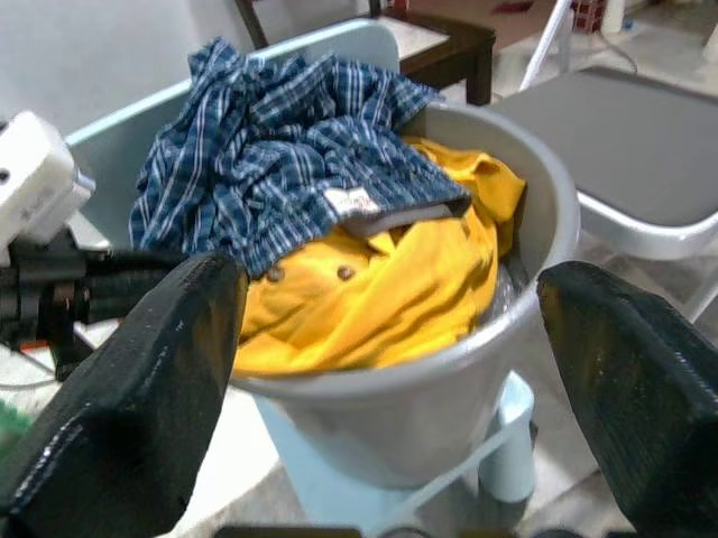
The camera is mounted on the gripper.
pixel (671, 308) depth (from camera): 8 cm.
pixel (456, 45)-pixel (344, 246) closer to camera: Pixel (344, 246).
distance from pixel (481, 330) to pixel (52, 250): 21 cm.
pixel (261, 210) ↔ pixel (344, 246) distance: 6 cm.
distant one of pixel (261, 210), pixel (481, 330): Pixel (261, 210).
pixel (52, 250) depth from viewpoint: 21 cm.
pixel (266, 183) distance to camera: 32 cm.
